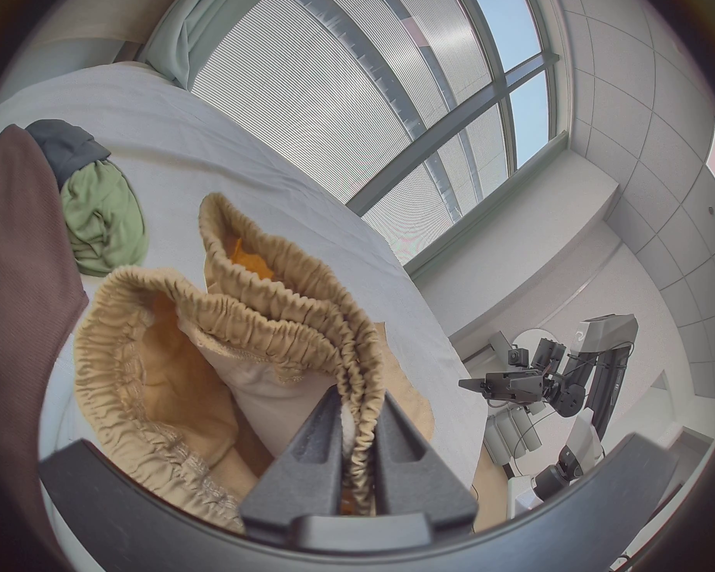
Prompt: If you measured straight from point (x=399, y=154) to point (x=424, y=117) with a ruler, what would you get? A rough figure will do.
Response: 1 ft

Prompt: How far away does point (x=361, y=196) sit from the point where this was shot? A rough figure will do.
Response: 5 ft

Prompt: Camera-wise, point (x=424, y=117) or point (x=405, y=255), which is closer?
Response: point (x=424, y=117)

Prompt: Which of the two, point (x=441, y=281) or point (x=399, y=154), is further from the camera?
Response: point (x=441, y=281)

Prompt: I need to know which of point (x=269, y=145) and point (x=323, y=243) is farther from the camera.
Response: point (x=269, y=145)

